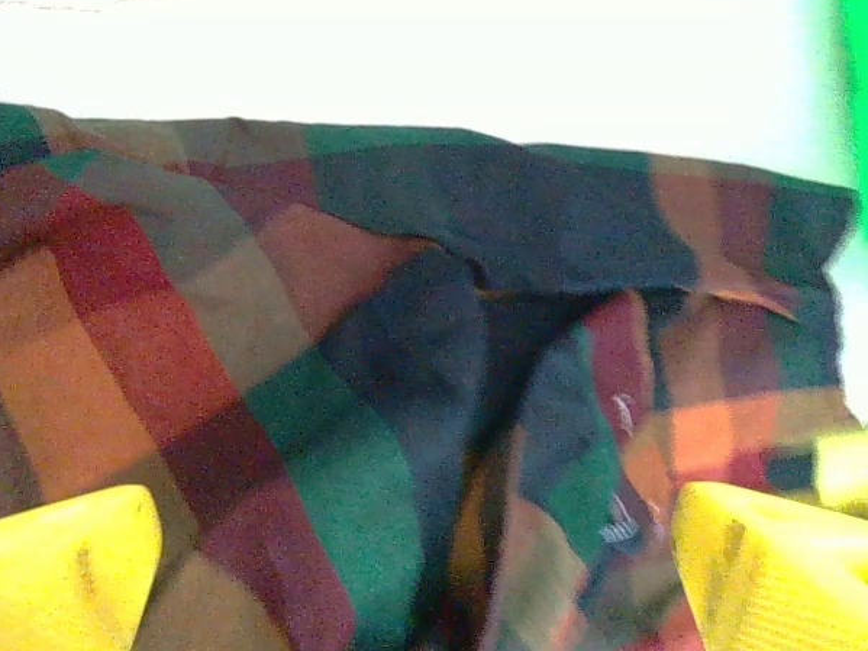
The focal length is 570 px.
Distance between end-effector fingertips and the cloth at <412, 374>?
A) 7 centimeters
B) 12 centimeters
B
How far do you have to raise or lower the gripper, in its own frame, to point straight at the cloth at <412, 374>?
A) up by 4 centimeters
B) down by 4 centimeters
B
